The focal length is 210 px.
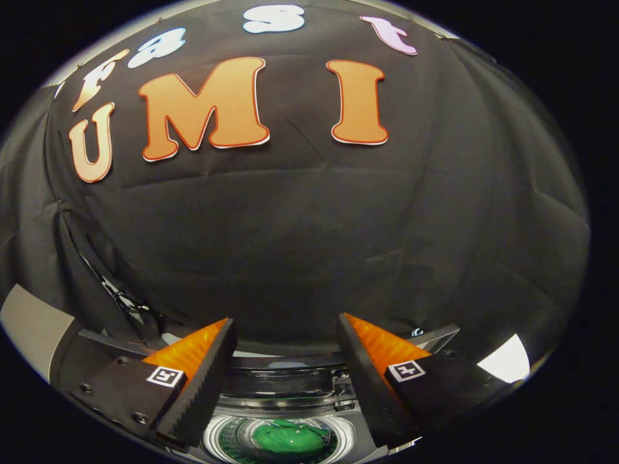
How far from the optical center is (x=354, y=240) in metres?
0.66

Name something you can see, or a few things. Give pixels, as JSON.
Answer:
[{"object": "pale panel", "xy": [31, 326]}, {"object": "raised transparent lid", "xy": [279, 380]}, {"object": "green garment", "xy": [288, 439]}]

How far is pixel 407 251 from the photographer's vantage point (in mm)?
700

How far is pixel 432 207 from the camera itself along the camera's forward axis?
62.0 centimetres

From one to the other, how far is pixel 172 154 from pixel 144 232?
1.135ft

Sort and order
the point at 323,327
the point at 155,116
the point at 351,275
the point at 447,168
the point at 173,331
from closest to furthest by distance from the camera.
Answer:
the point at 155,116
the point at 447,168
the point at 351,275
the point at 323,327
the point at 173,331

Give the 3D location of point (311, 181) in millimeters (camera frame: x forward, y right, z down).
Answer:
(549, 6, -155)

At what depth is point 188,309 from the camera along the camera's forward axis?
2.631 feet

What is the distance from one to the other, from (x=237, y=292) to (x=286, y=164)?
1.820 feet

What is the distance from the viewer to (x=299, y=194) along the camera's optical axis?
0.56 metres

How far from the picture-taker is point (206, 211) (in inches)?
22.06

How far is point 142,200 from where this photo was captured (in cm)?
51.3

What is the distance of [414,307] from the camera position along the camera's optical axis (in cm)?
85.6

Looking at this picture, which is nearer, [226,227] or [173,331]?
[226,227]

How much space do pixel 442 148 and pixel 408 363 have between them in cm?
70.7

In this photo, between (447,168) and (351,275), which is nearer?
(447,168)

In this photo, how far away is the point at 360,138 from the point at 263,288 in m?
0.64

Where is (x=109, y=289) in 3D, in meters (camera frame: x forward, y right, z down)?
(0.683, -1.022, 0.332)
